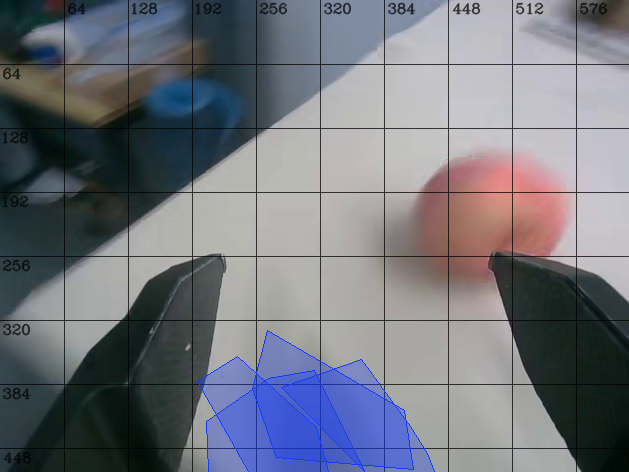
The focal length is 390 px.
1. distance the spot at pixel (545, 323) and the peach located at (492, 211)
10.1 cm
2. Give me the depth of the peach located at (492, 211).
17.0 cm
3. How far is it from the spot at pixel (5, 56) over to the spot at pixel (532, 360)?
124.4 cm
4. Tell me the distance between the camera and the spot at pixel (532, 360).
8.4 cm
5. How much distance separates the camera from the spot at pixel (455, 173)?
18.7 cm
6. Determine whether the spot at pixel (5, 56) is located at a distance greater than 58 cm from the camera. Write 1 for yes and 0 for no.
1
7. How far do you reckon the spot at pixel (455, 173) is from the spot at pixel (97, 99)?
90.1 cm
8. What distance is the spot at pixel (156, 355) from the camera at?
6.3 cm
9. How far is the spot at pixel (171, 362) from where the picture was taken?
6.8 cm
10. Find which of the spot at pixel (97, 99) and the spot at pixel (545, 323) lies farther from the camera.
the spot at pixel (97, 99)
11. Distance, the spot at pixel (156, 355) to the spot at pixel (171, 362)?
0.6 cm
